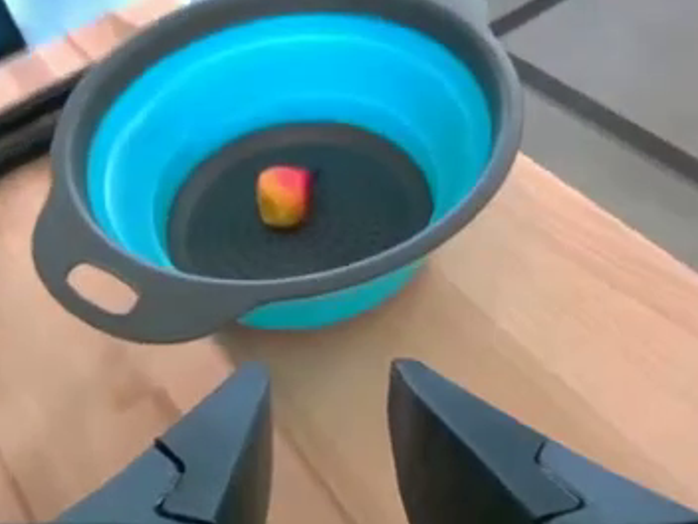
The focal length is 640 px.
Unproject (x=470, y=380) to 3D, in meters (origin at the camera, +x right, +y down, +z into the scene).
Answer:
(0.052, 0.051, 0.285)

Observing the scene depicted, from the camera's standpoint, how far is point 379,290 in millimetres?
287

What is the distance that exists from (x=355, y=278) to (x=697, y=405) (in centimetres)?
15.5

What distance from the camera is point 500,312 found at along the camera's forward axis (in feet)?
1.003

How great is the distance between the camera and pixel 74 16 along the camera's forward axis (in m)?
2.413

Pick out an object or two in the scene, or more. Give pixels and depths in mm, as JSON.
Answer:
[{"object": "small red-orange fruit", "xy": [284, 191], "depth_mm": 319}]

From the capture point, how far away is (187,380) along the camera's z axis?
458 mm

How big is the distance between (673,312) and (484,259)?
85 mm

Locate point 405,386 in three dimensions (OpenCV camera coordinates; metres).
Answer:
(0.008, 0.018, 0.095)

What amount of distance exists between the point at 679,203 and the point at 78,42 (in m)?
1.466

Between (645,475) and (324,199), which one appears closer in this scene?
(645,475)

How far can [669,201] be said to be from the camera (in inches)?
66.06

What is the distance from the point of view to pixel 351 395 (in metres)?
0.282

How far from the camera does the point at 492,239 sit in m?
0.333

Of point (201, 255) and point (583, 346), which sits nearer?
point (583, 346)

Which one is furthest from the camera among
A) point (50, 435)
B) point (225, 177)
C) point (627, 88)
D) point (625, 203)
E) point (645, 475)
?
point (627, 88)

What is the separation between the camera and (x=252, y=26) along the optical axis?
345 millimetres

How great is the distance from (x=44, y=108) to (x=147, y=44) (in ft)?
1.263
